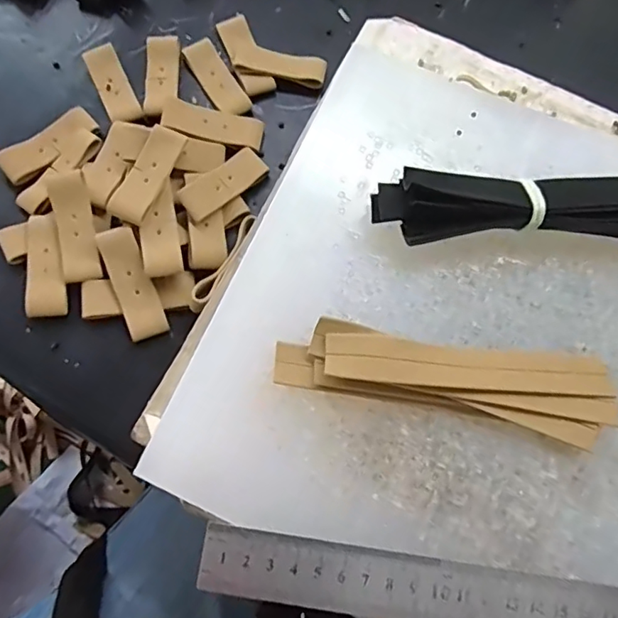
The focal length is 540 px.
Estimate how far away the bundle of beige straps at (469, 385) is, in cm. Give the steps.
Opposite edges: (277, 343), (617, 415)
Real size ≈ 15.9 cm
Size in pixels = sqrt((617 - 277)^2 + (415 - 343)^2) = 348 px
Depth = focal length * real size / size in pixels = 540 * 15.9 / 348 = 24.7 cm
